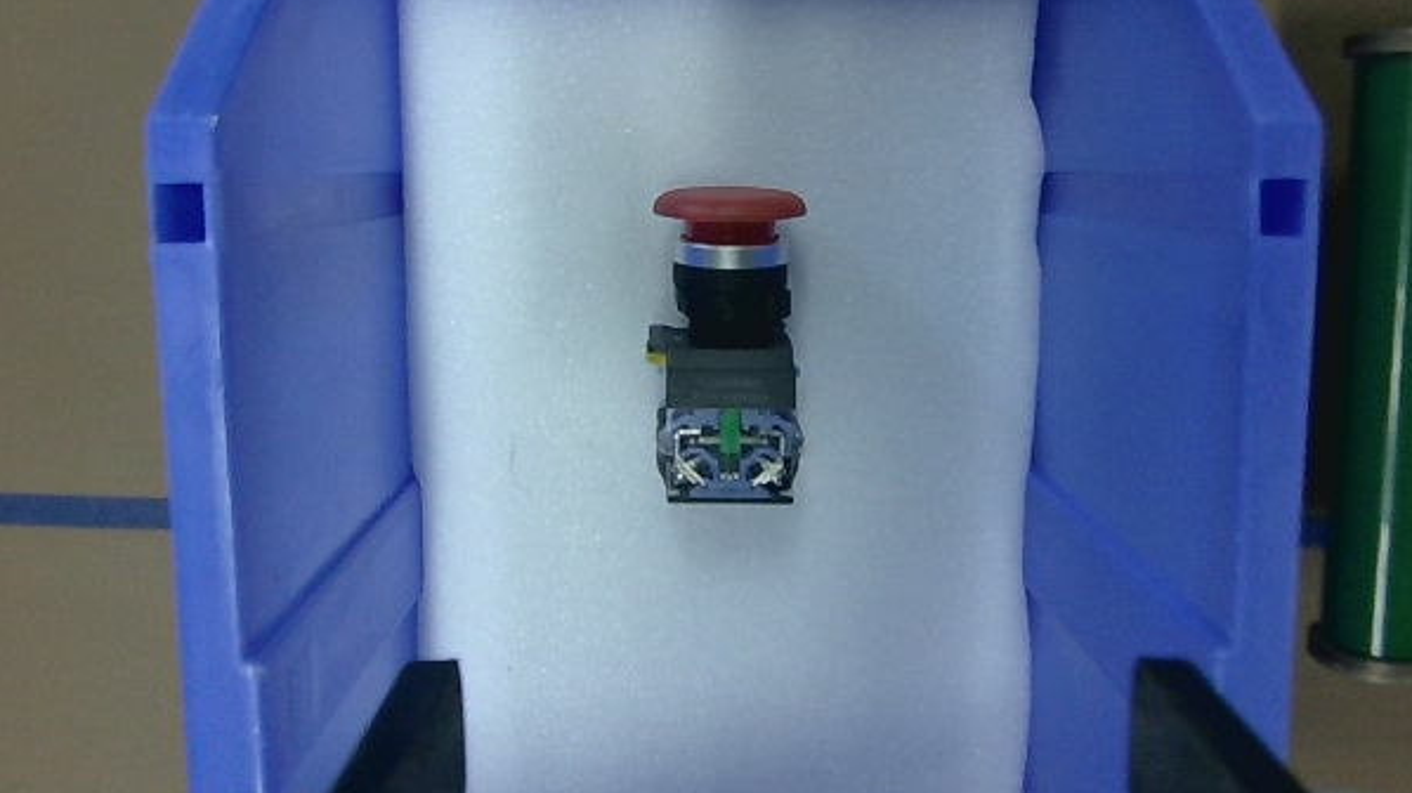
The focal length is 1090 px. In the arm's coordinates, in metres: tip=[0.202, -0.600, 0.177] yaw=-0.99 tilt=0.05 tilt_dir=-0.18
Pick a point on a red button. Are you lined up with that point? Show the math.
Red button: at (728, 357)
Going straight down, the gripper lands at: (758, 481)
Offset right in the image ≈ -0.007 m
Offset up in the image ≈ 0.032 m
Image right, in the arm's axes = (cos(yaw), sin(yaw)) = (cos(-0.99), sin(-0.99)) = (0.549, -0.836)
Image up, in the arm's axes = (-sin(yaw), cos(yaw)) = (0.836, 0.549)
Move = offset right * image right + offset up * image up = -0.007 * (0.549, -0.836) + 0.032 * (0.836, 0.549) = (0.023, 0.023) m
Goal = tip + move = (0.202, -0.600) + (0.023, 0.023) = (0.225, -0.577) m
Length of the move = sqrt(0.023^2 + 0.023^2) = 0.033 m
Lined up (within 0.02 m)? 0.033 >= 0.02, so no
